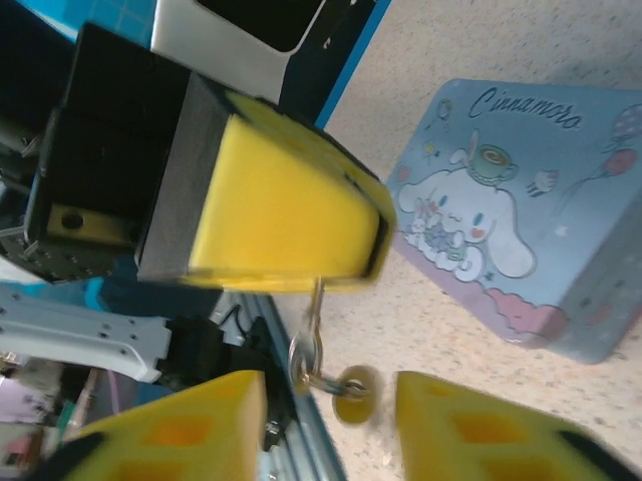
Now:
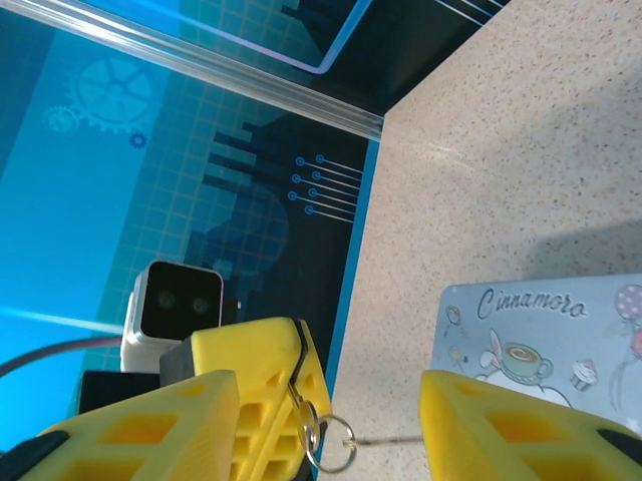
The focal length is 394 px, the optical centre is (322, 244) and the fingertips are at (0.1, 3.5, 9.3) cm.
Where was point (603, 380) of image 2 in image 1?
[558, 189]
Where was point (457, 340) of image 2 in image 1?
[437, 134]
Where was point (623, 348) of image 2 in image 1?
[595, 164]
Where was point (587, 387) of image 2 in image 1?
[539, 194]
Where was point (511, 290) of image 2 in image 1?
[515, 92]
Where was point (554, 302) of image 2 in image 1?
[553, 110]
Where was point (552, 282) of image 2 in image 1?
[563, 89]
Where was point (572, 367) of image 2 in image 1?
[535, 175]
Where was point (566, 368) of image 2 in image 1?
[529, 175]
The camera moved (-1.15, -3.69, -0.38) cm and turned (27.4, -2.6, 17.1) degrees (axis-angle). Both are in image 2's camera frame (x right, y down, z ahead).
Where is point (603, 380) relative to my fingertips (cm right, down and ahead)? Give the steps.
In image 1: (558, 189)
Lens distortion: small
Without the rotation = (558, 189) rotated by (-27.4, 2.6, -17.1) degrees = (585, 306)
Shift in y = 306 - 380 = -74 px
Pixels from centre = 306 - 244 = 62 px
Depth = (focal length * move down - pixels from centre * move ahead) / shift = (394 * (-3.69) - 62 * (-0.38)) / (-74) = (-1453.86 - (-23.56)) / (-74) = -1430.3 / (-74) = 19.3 cm
Right of the camera ~ 14.0 cm
Down from the camera ~ 6.8 cm
From the fingertips = (right, down, depth) - fingertips = (14.0, 6.8, 19.3) - (0.1, 3.5, 9.3) = (13.9, 3.3, 10.0) cm
Between the fingers? no
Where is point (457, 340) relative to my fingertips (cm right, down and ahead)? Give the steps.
In image 1: (437, 134)
Lens distortion: small
Without the rotation = (437, 134) rotated by (-27.4, 2.6, -17.1) degrees = (443, 292)
Shift in y = 292 - 340 = -48 px
Pixels from centre = 292 - 244 = 48 px
Depth = (focal length * move down - pixels from centre * move ahead) / shift = (394 * (-3.69) - 48 * (-0.38)) / (-48) = (-1453.86 - (-18.24)) / (-48) = -1435.62 / (-48) = 29.9 cm
Right of the camera = (x - centre x) * depth / focal length = (457 - 322) * 29.9 / 394 = 10.2 cm
Down from the camera = (y - centre y) * depth / focal length = (340 - 244) * 29.9 / 394 = 7.3 cm
From the fingertips = (right, down, depth) - fingertips = (10.2, 7.3, 29.9) - (0.1, 3.5, 9.3) = (10.1, 3.8, 20.6) cm
Between the fingers? no
